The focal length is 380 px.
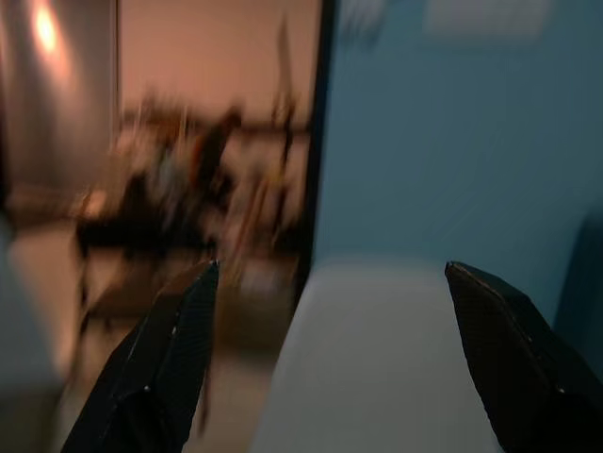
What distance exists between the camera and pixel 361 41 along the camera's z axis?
57.9cm

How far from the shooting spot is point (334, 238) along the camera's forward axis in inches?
25.71

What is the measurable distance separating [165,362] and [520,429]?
0.07m

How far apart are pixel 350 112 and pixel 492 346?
1.843ft

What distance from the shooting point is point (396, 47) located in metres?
0.57

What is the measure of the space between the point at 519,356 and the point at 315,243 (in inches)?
23.23

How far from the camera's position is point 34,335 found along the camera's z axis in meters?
0.81

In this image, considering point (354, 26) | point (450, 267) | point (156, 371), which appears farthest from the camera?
point (354, 26)

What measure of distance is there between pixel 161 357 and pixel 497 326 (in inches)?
2.76

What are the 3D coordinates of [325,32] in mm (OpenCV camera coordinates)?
(39, -285, 582)

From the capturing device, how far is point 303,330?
0.57 m

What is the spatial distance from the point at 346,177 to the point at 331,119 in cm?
9.8

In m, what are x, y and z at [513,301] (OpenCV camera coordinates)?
(0.047, 0.018, 0.083)

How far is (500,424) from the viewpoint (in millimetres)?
80

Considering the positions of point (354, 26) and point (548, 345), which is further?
point (354, 26)

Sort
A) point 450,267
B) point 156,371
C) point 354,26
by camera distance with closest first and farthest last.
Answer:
point 156,371
point 450,267
point 354,26

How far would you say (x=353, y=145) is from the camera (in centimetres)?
61.7

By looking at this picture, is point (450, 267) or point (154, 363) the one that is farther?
point (450, 267)

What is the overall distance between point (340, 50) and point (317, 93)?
7.3 cm

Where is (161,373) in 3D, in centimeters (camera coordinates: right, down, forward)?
(-2.5, 2.8, 6.9)

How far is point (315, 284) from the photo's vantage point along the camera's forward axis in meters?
0.60

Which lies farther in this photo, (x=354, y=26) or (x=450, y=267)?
(x=354, y=26)

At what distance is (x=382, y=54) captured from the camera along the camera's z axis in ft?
1.89
